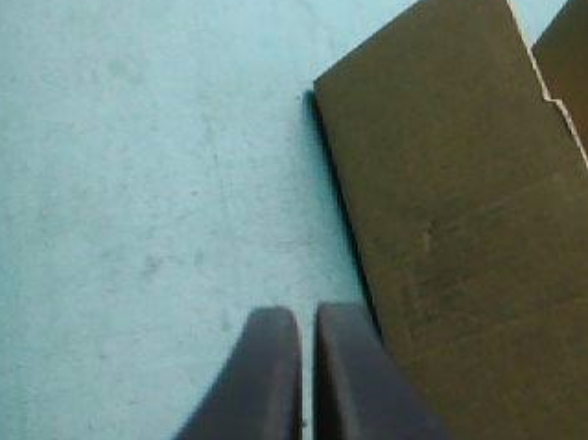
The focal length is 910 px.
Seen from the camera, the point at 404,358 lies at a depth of 348 millimetres.
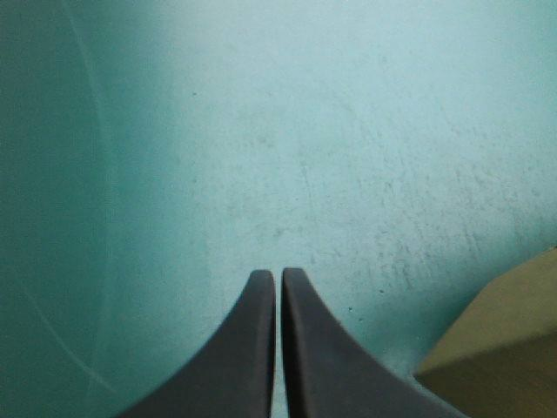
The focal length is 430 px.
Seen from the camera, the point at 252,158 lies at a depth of 369 millimetres.
